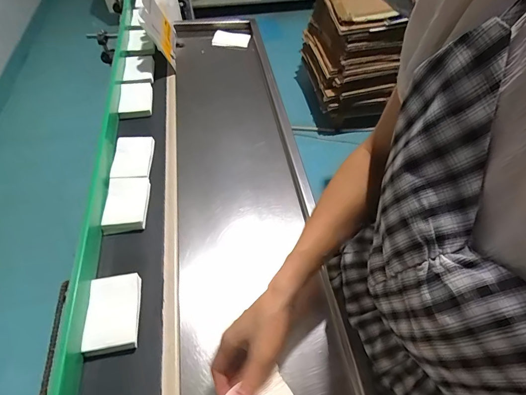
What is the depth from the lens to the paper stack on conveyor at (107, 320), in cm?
47.0
